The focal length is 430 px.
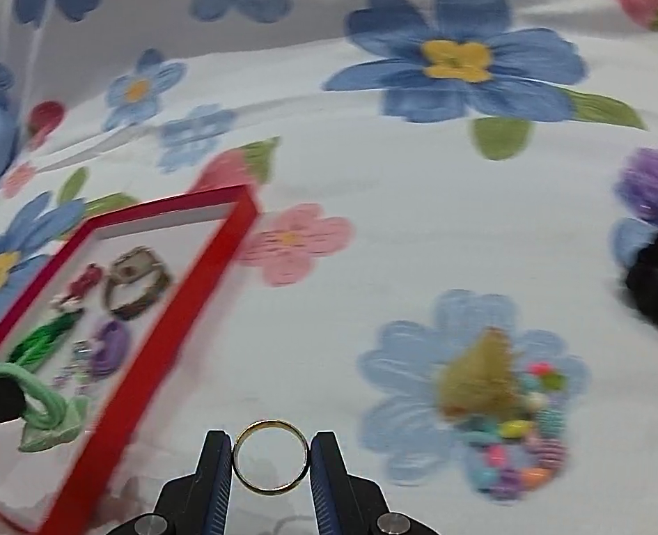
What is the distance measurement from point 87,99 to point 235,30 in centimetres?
29.2

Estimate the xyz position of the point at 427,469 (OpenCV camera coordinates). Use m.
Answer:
(0.044, 0.084, 0.165)

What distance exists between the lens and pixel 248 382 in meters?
0.220

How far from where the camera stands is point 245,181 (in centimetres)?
38.2

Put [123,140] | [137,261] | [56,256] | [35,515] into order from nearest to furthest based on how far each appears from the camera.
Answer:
[35,515] < [137,261] < [56,256] < [123,140]

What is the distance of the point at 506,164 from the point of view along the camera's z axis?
298 millimetres

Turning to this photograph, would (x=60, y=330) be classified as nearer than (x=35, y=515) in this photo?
No

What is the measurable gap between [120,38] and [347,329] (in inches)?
22.40

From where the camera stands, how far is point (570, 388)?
0.562ft

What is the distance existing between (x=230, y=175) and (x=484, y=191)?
23.4 centimetres

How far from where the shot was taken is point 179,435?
7.94 inches

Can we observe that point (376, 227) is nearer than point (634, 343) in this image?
No

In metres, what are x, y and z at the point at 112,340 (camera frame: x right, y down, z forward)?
(-0.147, 0.047, 0.263)

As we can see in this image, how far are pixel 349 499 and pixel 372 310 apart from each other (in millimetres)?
155

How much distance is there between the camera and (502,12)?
41.8 centimetres

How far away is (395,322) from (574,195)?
0.164 metres

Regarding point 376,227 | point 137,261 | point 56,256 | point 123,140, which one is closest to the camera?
point 376,227

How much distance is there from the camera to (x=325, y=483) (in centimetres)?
9.3

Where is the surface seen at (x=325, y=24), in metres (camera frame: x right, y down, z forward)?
(0.006, -0.305, 0.474)

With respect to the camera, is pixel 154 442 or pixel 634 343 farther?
pixel 154 442

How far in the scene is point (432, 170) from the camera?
313 millimetres

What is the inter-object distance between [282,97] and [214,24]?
0.550ft

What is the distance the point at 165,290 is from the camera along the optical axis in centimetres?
30.2
